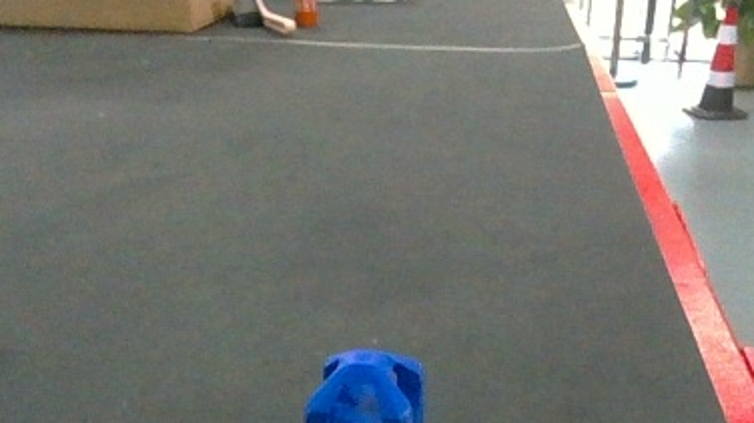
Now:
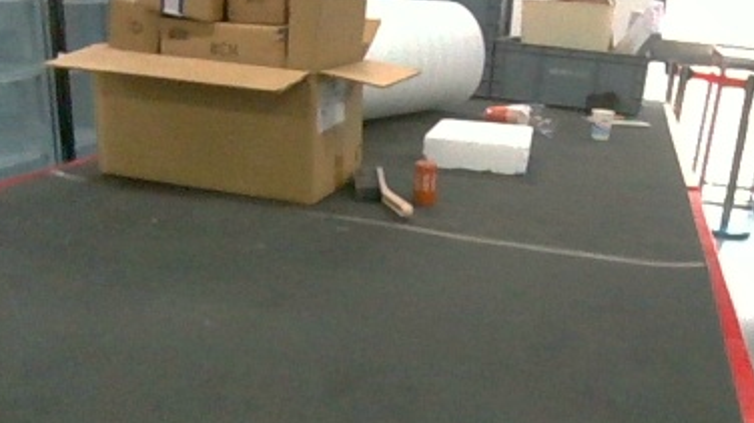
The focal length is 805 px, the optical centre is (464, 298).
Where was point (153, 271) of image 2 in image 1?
[36, 86]
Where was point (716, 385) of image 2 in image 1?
[595, 120]
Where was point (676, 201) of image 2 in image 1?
[555, 10]
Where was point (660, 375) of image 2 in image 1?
[544, 118]
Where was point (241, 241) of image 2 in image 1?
[124, 60]
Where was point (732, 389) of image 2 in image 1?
[610, 122]
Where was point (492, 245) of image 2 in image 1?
[377, 47]
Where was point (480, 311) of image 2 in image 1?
[370, 90]
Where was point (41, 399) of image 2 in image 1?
out of view
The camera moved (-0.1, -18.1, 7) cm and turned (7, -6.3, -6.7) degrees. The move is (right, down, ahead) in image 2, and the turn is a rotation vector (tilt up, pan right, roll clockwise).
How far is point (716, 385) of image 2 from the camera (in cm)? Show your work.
Same point in image 1: (595, 120)
Lens distortion: small
Corrected for the turn = (595, 120) rotated by (-7, 6.3, 6.7) degrees = (699, 239)
Parallax in y = 239 - 385 = -146 px
Pixels from centre = 239 - 298 = -59 px
Depth = (focal length × move down - pixels from centre × move ahead) / parallax = (805 × (-18.1) - (-59) × 7) / (-146) = (-14570.5 - (-413)) / (-146) = -14157.5 / (-146) = 97.0 cm
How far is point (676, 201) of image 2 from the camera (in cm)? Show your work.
Same point in image 1: (555, 10)
Lens distortion: small
Corrected for the turn = (555, 10) rotated by (-7, 6.3, 6.7) degrees = (668, 129)
Parallax in y = 129 - 201 = -72 px
Pixels from centre = 129 - 298 = -169 px
Depth = (focal length × move down - pixels from centre × move ahead) / parallax = (805 × (-18.1) - (-169) × 7) / (-72) = (-14570.5 - (-1183)) / (-72) = -13387.5 / (-72) = 185.9 cm
